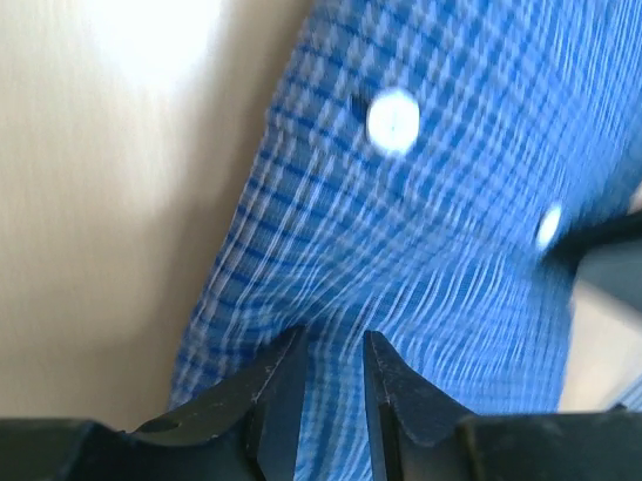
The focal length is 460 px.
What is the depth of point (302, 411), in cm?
14.8
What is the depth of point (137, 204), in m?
0.112
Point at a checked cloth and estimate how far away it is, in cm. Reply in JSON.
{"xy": [440, 236], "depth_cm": 15.4}
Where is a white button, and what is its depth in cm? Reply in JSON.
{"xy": [394, 121], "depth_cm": 12.1}
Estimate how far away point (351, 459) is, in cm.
17.4
